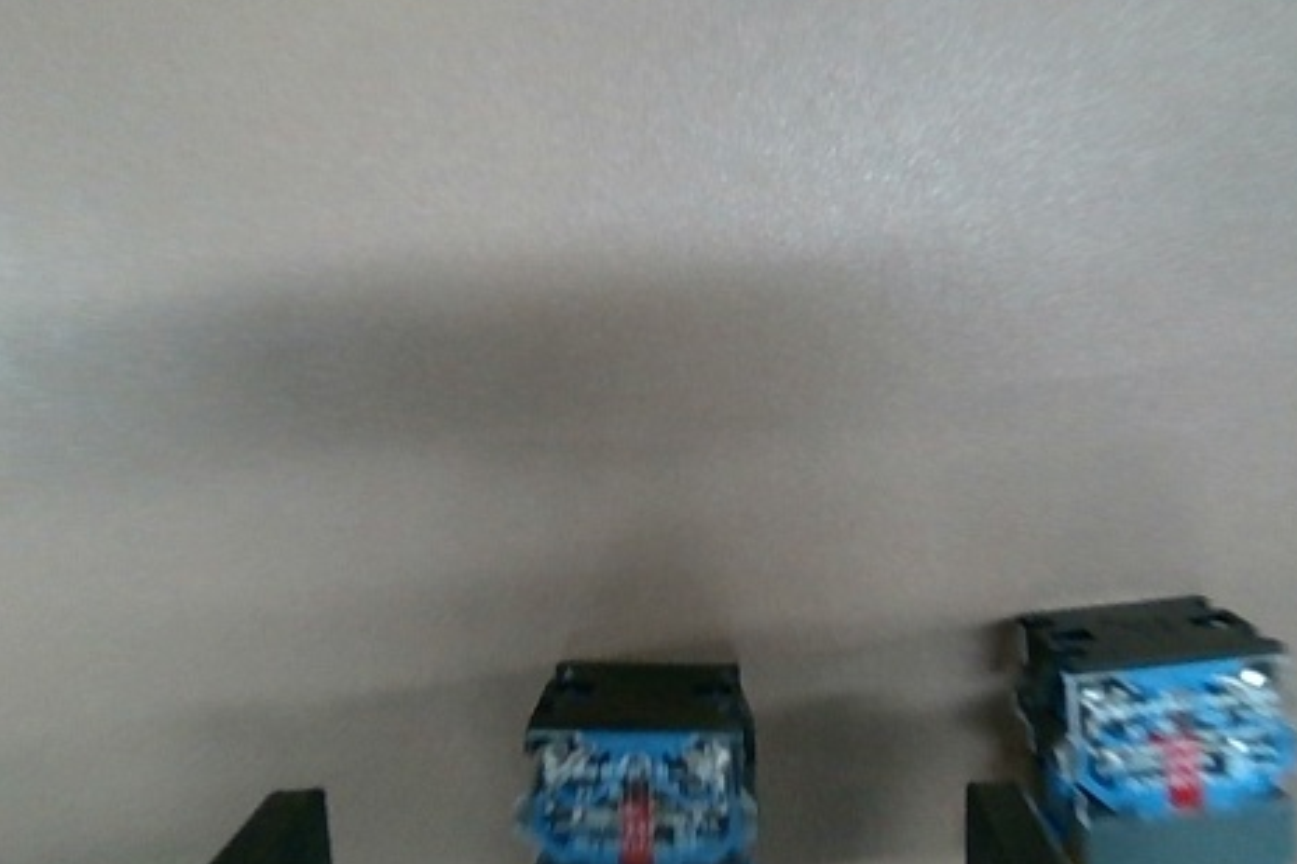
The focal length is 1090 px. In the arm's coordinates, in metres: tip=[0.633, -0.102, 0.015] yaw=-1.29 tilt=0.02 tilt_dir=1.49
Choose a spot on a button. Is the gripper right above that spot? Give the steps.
Button: at (630, 840)
Going straight down, the gripper lands at: (647, 803)
Error right in the picture ≈ -0.003 m
Error up in the picture ≈ -0.004 m
Picture right, in the arm's axes = (cos(yaw), sin(yaw)) = (cos(-1.29), sin(-1.29)) = (0.277, -0.961)
Picture up, in the arm's axes = (-sin(yaw), cos(yaw)) = (0.961, 0.277)
Move = error right × picture right + error up × picture up = -0.003 × (0.277, -0.961) + (-0.004) × (0.961, 0.277) = (-0.005, 0.002) m
Target = tip + move = (0.633, -0.102) + (-0.005, 0.002) = (0.628, -0.100) m
Distance to move = √((-0.005)² + 0.002²) = 0.005 m
Lined up (within 0.02 m)? 0.005 < 0.02, so yes
